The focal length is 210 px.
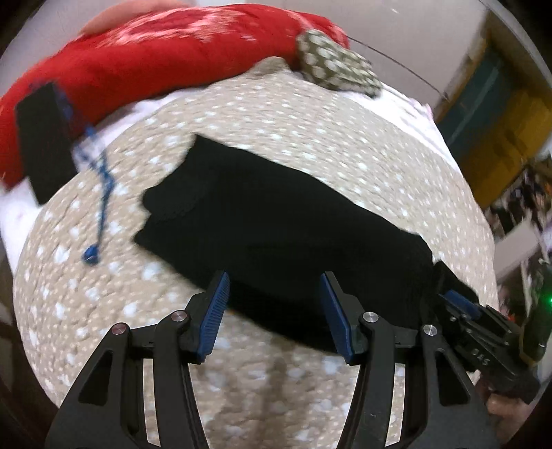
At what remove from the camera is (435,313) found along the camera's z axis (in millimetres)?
163

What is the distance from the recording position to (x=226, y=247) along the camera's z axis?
164mm

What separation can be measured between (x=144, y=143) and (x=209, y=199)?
146 mm

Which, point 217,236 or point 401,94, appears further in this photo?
point 401,94

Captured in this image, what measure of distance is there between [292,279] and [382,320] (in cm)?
9.7

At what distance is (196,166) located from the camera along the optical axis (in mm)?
191

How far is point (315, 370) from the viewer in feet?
0.47

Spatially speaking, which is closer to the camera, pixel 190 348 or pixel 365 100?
pixel 190 348

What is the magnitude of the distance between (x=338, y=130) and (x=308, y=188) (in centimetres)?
23.8

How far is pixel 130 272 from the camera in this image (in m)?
0.15

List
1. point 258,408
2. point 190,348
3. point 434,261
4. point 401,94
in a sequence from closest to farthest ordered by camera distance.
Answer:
point 190,348
point 258,408
point 434,261
point 401,94

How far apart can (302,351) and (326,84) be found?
0.66 meters

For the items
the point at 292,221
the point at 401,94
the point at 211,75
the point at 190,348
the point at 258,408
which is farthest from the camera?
the point at 401,94

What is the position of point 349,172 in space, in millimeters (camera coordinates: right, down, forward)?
(114, -81, 299)

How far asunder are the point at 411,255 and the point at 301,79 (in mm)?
529

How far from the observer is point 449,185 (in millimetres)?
411

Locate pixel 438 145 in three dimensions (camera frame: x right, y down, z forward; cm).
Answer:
(65.2, -31.9, 60.7)

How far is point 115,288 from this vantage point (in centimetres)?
13.3

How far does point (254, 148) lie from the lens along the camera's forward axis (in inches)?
10.66

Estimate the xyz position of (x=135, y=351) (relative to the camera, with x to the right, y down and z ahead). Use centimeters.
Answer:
(-5.4, 4.9, 6.0)

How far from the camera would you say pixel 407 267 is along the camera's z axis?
189mm

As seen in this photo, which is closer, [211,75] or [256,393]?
[256,393]

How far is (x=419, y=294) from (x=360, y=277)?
0.266 ft
